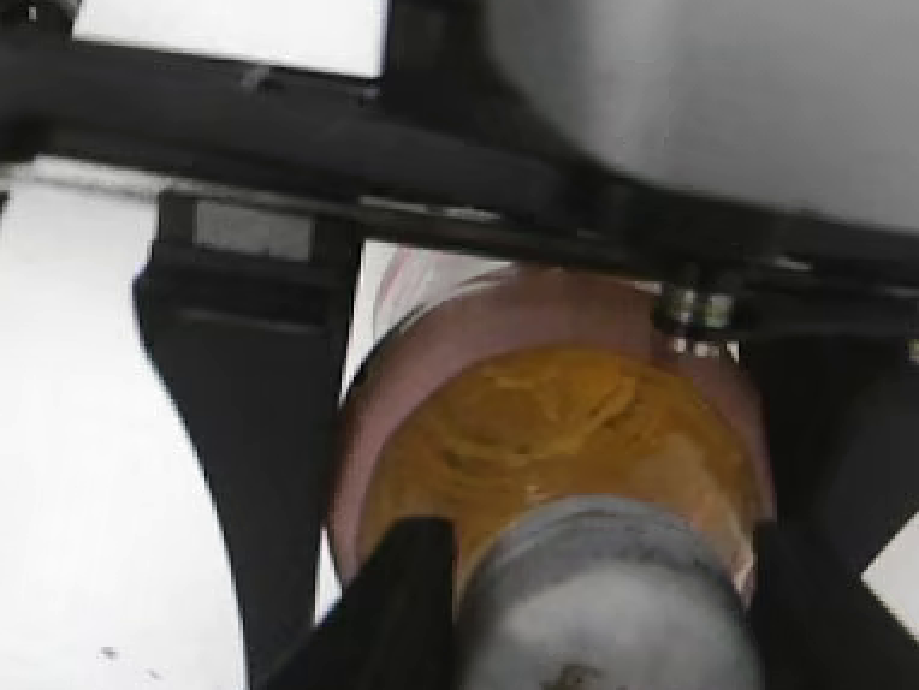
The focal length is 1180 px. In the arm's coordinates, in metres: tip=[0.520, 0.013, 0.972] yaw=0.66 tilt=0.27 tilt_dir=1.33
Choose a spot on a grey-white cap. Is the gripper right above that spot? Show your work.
Grey-white cap: at (607, 667)
Going straight down, the gripper lands at: (610, 619)
Offset right in the picture: about -0.004 m
Offset up in the picture: about 0.006 m (measured parallel to the ground, though from here the point appears below the landing spot)
Picture right, in the arm's axes = (cos(yaw), sin(yaw)) = (cos(0.66), sin(0.66)) = (0.790, 0.613)
Picture up, in the arm's axes = (-sin(yaw), cos(yaw)) = (-0.613, 0.790)
Move = offset right * picture right + offset up * picture up = -0.004 * (0.790, 0.613) + 0.006 * (-0.613, 0.790) = (-0.007, 0.002) m
Target = tip + move = (0.520, 0.013) + (-0.007, 0.002) = (0.513, 0.015) m
Distance to move = sqrt((-0.007)^2 + 0.002^2) = 0.007 m
Lined up (within 0.02 m)? 0.007 < 0.02, so yes
